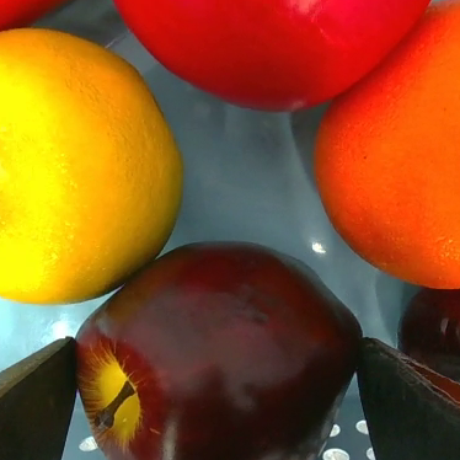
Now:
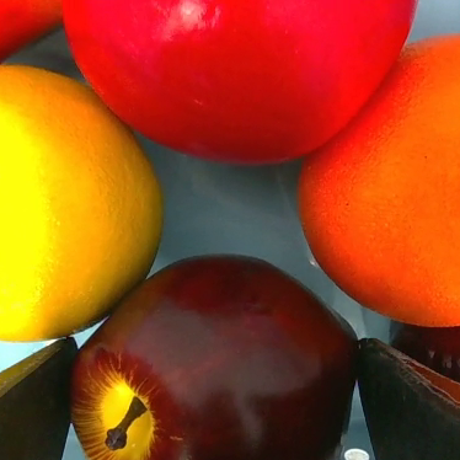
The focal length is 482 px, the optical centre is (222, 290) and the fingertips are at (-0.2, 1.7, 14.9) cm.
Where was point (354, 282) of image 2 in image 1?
[367, 239]
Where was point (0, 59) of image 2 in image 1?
[26, 22]
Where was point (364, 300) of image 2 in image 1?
[376, 260]
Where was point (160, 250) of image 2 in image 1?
[178, 220]
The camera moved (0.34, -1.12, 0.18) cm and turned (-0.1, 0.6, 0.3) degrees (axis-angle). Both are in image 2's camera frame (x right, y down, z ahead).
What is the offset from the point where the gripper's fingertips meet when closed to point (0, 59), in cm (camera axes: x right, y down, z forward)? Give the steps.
In image 1: (26, 22)
Lens distortion: small
Without the rotation = (26, 22) rotated by (0.1, -0.6, -0.3) degrees = (18, 21)
Disparity in y = 21 - 59 = -38 px
Pixels from centre = 21 - 290 = -269 px
Depth = (focal length × move down - pixels from centre × move ahead) / disparity = (482 × (-1.12) - (-269) × 0.18) / (-38) = (-539.84 - (-48.42)) / (-38) = -491.42 / (-38) = 12.9 cm
Right of the camera = (x - centre x) × depth / focal length = (0 - 222) × 12.9 / 482 = -5.9 cm
Down from the camera = (y - centre y) × depth / focal length = (59 - 290) × 12.9 / 482 = -6.2 cm
From the fingertips = (right, down, depth) - fingertips = (-5.9, -6.2, 12.9) - (-0.2, 1.7, 14.9) = (-5.7, -7.9, -2.0) cm
Between the fingers? no
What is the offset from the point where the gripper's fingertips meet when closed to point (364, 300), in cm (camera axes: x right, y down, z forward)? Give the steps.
In image 1: (376, 260)
Lens distortion: small
Without the rotation = (376, 260) rotated by (0.1, -0.6, -0.3) degrees = (370, 258)
Disparity in y = 258 - 300 = -42 px
Pixels from centre = 258 - 290 = -32 px
Depth = (focal length × move down - pixels from centre × move ahead) / disparity = (482 × (-1.12) - (-32) × 0.18) / (-42) = (-539.84 - (-5.76)) / (-42) = -534.08 / (-42) = 12.7 cm
Right of the camera = (x - centre x) × depth / focal length = (364 - 222) × 12.7 / 482 = 3.7 cm
Down from the camera = (y - centre y) × depth / focal length = (300 - 290) × 12.7 / 482 = 0.3 cm
From the fingertips = (right, down, depth) - fingertips = (3.7, 0.3, 12.7) - (-0.2, 1.7, 14.9) = (3.9, -1.4, -2.2) cm
Between the fingers? no
